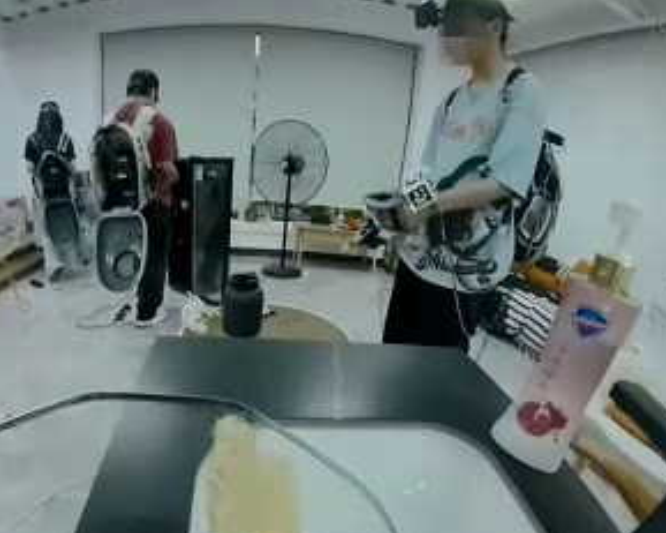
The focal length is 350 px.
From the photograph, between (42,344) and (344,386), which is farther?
(42,344)

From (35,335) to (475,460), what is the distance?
2.535m

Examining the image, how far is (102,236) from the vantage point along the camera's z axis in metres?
1.783

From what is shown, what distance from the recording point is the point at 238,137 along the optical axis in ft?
13.166

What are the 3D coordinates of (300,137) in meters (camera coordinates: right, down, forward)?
(-0.258, -1.180, 3.290)

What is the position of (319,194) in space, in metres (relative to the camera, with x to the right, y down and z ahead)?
(-0.150, -0.849, 4.339)

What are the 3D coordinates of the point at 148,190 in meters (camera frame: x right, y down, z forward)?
(-1.019, -0.490, 1.883)

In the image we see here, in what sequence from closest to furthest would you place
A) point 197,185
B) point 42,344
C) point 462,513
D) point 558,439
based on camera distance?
point 462,513
point 558,439
point 42,344
point 197,185

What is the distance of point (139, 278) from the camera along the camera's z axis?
192.8 centimetres

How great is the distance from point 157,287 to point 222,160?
0.947 m

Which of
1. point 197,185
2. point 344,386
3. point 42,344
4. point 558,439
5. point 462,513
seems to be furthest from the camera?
point 197,185

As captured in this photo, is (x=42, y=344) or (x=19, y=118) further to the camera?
(x=19, y=118)

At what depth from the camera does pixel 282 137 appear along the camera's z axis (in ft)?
10.902

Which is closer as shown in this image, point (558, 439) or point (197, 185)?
point (558, 439)

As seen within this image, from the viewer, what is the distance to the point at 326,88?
4049mm

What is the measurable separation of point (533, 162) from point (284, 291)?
240.0 cm

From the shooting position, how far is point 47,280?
2.747m

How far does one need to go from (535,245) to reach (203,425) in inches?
48.60

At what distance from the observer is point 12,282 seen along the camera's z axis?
249.4 cm

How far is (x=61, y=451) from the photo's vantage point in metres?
0.950

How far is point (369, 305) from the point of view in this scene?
3069 millimetres

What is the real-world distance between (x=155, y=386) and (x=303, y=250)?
144.20 inches

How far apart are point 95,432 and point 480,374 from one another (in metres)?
1.429
